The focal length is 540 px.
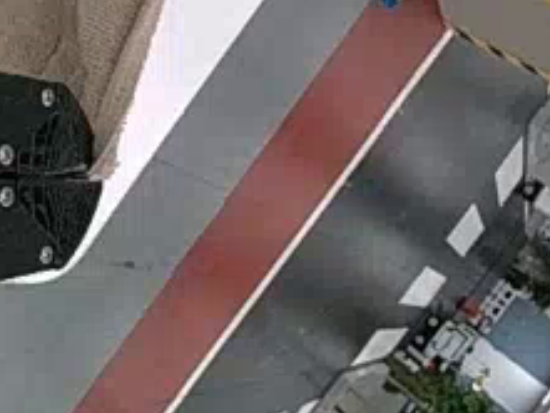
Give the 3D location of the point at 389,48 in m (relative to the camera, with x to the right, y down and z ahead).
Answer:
(0.551, -0.763, 2.553)

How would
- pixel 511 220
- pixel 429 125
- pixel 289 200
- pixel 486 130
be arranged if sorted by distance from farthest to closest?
1. pixel 511 220
2. pixel 486 130
3. pixel 429 125
4. pixel 289 200

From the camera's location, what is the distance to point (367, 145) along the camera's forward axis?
10.091 ft

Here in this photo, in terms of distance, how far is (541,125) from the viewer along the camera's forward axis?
20.838 feet

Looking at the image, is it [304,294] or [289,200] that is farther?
[304,294]

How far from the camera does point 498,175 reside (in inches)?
257.02

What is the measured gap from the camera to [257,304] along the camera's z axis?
129.17 inches

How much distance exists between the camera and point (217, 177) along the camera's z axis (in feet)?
7.06

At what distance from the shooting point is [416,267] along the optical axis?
6096 millimetres

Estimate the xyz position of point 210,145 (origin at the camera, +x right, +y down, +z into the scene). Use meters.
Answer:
(-0.238, -0.226, 1.985)

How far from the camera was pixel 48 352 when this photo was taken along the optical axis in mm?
2019

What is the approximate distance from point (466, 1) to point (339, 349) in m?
4.01

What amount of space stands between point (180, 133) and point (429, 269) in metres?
5.46

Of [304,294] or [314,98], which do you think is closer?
[314,98]

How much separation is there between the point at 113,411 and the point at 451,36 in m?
2.69

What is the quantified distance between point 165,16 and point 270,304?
3080mm

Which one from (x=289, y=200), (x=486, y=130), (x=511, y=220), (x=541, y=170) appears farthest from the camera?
(x=511, y=220)

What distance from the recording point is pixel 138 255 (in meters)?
2.07

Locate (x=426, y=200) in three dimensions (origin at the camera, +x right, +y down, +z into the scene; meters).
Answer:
(1.335, -0.059, 4.746)

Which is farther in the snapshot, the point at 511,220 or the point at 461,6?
the point at 511,220

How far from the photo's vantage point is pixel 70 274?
6.067 feet

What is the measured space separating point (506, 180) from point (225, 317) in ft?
17.70

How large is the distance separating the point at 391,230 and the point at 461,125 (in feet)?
3.33
